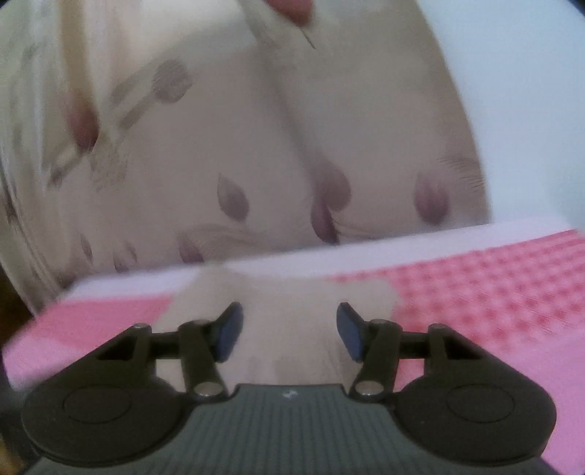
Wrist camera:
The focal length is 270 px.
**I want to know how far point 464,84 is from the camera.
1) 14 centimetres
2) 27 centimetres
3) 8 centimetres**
2)

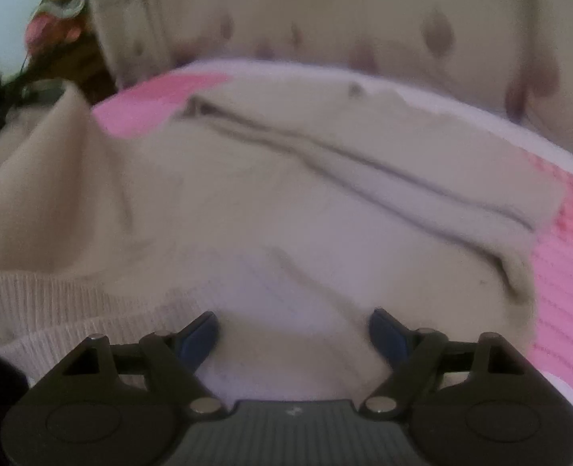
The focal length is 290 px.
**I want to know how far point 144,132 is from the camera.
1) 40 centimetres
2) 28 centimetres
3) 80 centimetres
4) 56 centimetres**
1)

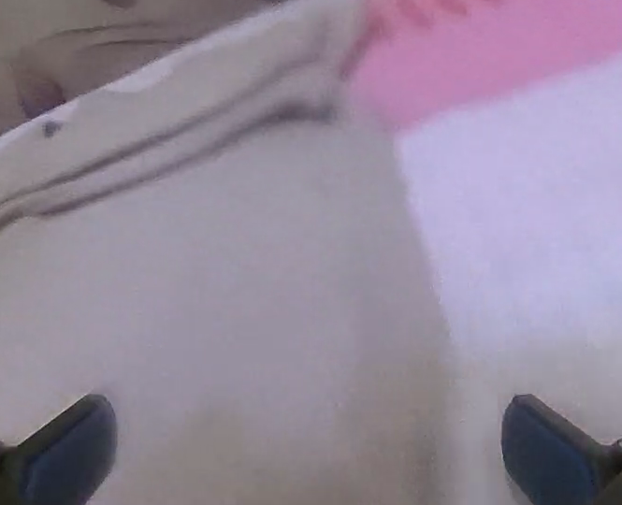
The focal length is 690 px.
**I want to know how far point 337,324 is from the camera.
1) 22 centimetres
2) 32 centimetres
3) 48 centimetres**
1)

